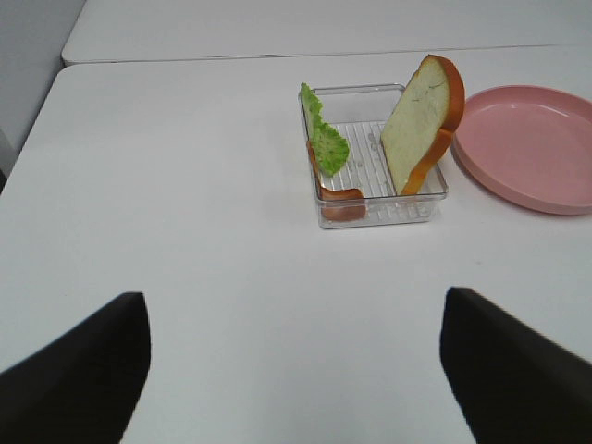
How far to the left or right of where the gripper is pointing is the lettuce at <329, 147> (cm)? 5 to the right
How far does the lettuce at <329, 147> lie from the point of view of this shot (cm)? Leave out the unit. 54
